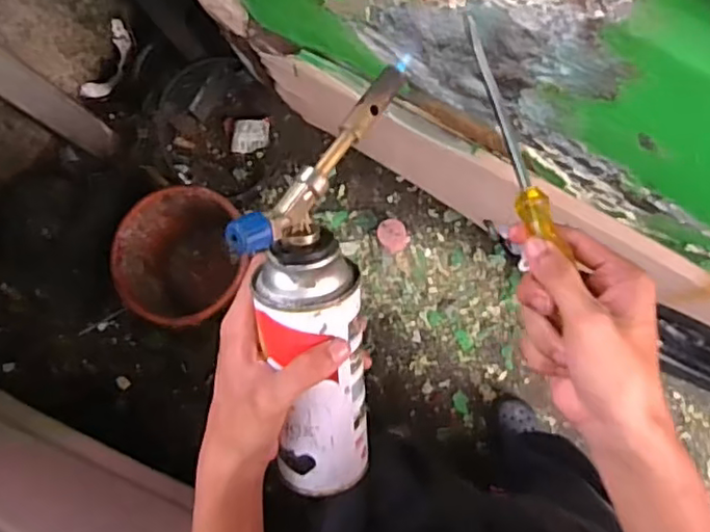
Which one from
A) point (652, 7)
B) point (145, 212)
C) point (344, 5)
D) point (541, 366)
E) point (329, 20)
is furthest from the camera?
point (145, 212)

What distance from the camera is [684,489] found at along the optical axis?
377 mm

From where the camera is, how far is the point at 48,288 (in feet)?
4.70

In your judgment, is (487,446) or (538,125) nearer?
(538,125)

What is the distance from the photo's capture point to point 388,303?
4.736ft

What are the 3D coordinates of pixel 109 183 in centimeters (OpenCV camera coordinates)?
(-54.9, -18.5, 148.6)

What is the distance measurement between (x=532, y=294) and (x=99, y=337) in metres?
1.27

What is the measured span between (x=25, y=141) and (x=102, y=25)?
0.30 m

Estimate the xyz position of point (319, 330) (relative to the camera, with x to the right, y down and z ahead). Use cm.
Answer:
(-2.1, 3.8, 38.5)

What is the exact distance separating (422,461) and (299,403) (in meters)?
0.75

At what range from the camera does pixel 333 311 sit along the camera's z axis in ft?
1.26

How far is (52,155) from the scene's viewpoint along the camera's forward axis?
1.48 m

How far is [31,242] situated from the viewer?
1.41 meters

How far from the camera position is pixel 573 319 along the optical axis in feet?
1.23

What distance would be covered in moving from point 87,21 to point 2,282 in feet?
1.95

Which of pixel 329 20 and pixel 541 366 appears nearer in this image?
pixel 541 366

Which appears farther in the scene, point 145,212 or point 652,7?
point 145,212

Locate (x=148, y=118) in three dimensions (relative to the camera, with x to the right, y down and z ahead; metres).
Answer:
(-0.461, -0.328, 1.480)

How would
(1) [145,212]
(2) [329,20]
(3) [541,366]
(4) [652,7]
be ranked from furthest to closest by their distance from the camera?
(1) [145,212], (2) [329,20], (3) [541,366], (4) [652,7]

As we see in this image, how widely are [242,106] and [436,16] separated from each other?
3.927 feet

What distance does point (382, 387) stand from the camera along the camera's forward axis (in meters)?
1.42

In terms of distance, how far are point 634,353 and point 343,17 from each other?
13.48 inches

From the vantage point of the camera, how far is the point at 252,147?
4.998ft
